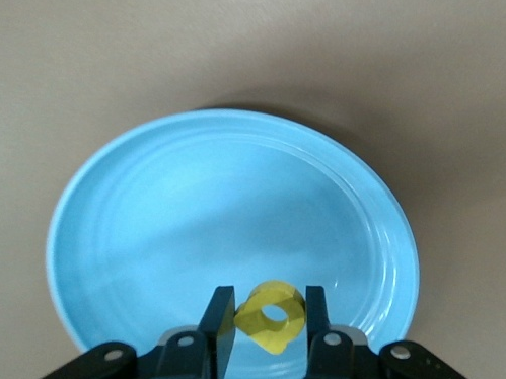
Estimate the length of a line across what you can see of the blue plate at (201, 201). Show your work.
Real span ≈ 18.2 cm
Edge pixels: (49, 232), (408, 229)
Span in the image = √((408 − 49)² + (232 − 229)²) = 359 px
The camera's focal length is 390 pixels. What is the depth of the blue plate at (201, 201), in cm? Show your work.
Distance from the camera = focal length × real span / span in the image = 390 × 18.2 / 359 = 19.8 cm
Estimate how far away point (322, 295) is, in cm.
15.0
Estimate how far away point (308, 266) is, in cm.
22.4
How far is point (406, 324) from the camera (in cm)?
21.2
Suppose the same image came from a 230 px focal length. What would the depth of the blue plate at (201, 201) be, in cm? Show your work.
Distance from the camera = focal length × real span / span in the image = 230 × 18.2 / 359 = 11.7 cm
